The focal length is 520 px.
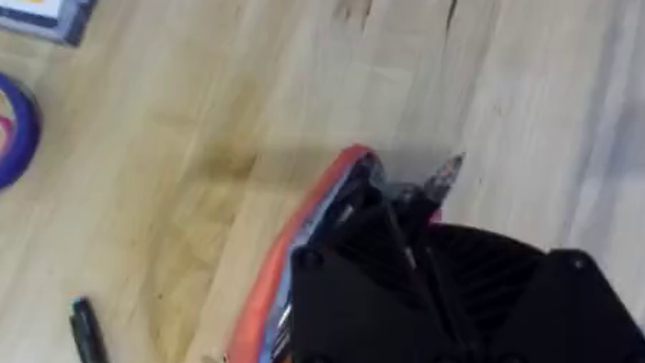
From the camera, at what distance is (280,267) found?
0.883 ft

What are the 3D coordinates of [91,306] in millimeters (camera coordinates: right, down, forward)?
(-163, 88, 355)

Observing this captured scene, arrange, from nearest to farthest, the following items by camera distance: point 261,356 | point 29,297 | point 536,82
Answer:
1. point 261,356
2. point 29,297
3. point 536,82

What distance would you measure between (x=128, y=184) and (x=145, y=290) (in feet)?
0.26

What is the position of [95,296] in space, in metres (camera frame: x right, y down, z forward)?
(-0.161, 0.081, 0.357)

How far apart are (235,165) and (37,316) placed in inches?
6.93

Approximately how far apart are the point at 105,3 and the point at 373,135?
0.770 feet

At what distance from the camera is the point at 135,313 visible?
0.35 m

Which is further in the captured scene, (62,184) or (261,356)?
(62,184)

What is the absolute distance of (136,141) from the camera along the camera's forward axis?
38.2 centimetres

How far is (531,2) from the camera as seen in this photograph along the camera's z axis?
1.344ft

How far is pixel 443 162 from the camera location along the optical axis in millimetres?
382

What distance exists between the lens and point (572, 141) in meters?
0.39

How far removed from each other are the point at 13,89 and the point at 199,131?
13.5cm

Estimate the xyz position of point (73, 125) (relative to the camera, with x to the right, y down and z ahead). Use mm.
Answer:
(-188, -42, 383)

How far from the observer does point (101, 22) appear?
40.2 cm

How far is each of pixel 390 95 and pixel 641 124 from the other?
0.582ft

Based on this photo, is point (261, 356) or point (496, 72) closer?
point (261, 356)

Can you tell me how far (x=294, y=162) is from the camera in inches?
14.96

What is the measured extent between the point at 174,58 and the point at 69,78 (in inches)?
3.24

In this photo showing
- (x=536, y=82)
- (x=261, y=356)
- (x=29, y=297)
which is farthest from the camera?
(x=536, y=82)

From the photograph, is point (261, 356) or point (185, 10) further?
point (185, 10)

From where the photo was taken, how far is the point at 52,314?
35.3cm
